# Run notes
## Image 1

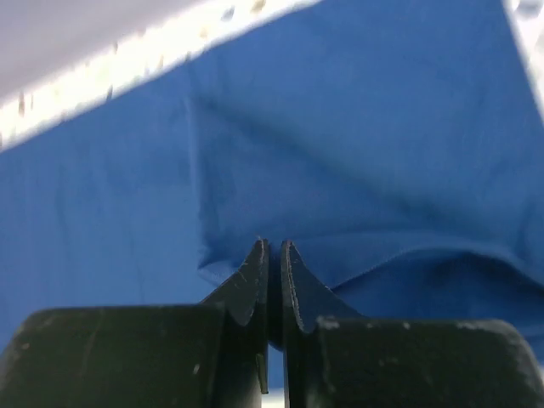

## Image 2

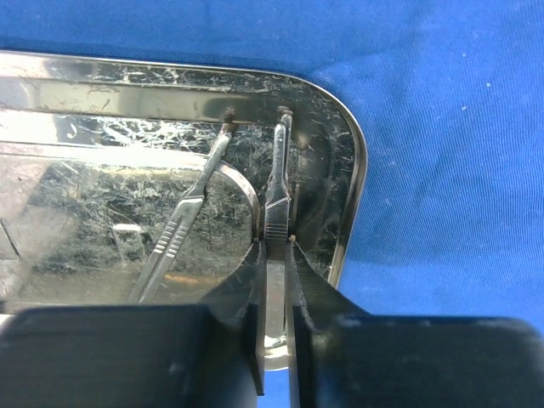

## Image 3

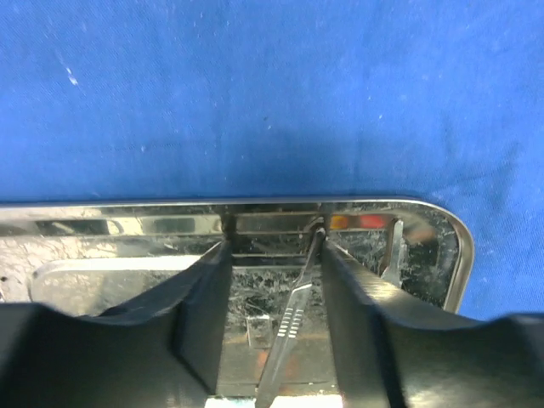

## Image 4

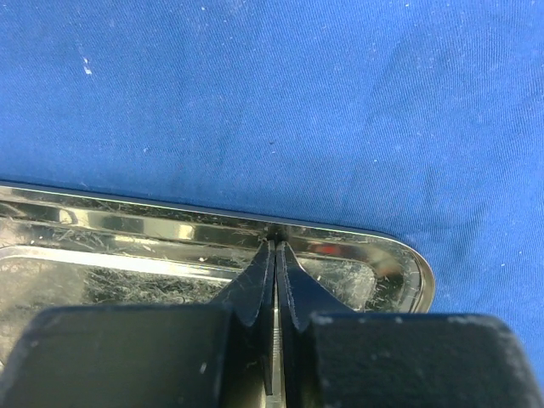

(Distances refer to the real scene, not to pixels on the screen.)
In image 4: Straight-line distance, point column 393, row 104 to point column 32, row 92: 12.6 cm.
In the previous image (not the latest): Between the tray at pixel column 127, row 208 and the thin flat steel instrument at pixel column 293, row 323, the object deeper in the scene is the thin flat steel instrument.
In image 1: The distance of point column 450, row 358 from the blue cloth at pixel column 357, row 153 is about 26.0 cm.
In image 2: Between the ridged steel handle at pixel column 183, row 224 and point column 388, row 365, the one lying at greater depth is the ridged steel handle at pixel column 183, row 224.
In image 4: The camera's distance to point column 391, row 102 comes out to 11.9 cm.
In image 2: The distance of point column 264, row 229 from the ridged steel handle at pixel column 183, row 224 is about 3.4 cm.
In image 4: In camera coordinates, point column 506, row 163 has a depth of 13.0 cm.
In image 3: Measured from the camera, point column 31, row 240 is 14.6 cm away.
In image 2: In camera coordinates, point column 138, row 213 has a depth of 13.6 cm.
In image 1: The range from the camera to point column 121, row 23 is 32.5 cm.
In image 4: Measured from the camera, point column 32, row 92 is 11.4 cm away.
